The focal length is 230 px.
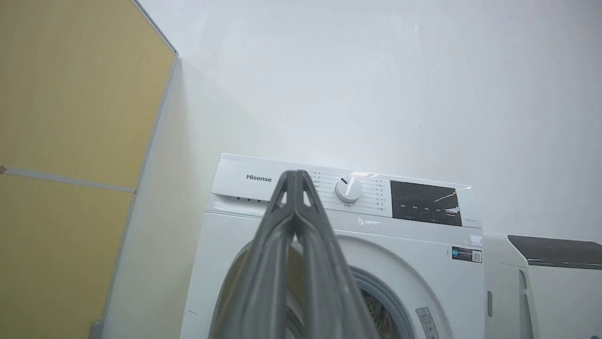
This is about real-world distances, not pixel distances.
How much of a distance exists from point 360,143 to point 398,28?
50.9 cm

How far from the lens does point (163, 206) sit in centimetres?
75.9

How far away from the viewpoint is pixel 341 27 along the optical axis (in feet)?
2.925

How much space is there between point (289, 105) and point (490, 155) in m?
0.725

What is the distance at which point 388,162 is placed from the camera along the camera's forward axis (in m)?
0.773

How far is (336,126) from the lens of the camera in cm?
80.2

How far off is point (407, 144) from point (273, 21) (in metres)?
0.696

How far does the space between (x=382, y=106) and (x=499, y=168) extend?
460 mm

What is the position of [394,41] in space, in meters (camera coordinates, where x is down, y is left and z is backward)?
(-0.476, -0.373, -0.874)

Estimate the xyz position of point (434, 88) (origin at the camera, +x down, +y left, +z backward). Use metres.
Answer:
(-0.280, -0.504, -0.832)

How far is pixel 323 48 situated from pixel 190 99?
532mm

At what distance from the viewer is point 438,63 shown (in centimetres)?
85.4

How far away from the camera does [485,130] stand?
2.621ft

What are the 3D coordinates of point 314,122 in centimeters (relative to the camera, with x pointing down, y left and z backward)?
(-14.6, -5.7, -80.6)

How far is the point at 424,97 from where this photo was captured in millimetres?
823

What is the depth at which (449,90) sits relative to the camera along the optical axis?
32.73 inches

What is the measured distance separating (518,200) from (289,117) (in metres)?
0.838

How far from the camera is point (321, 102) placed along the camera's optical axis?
82.0 cm
